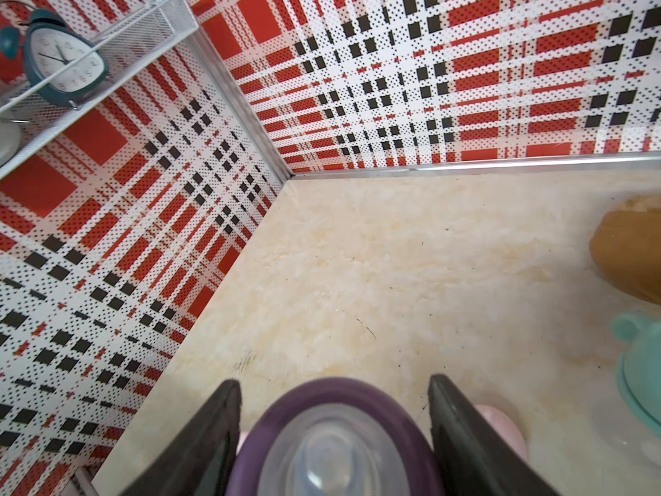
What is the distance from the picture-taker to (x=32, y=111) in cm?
36.4

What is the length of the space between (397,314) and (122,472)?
52.3 centimetres

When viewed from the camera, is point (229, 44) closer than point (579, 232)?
No

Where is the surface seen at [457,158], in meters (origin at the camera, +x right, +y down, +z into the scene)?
(0.275, -0.182, 0.597)

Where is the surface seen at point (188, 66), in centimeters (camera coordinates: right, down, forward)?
(-30.6, -36.5, 59.4)

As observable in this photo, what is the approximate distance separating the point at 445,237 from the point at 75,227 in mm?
630

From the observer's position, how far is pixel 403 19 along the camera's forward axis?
437 mm

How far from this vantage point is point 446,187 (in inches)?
21.38

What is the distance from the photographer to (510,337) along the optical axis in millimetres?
355

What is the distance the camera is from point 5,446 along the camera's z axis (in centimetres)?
43.2

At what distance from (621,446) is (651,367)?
0.15 m

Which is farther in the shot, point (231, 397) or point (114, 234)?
point (114, 234)

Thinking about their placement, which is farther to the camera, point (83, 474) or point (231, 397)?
point (83, 474)

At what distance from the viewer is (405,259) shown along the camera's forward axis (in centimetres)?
48.5

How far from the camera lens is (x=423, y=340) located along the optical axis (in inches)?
15.60

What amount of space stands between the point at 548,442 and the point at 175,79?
2.645ft

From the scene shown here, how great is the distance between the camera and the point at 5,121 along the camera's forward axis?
0.34 metres
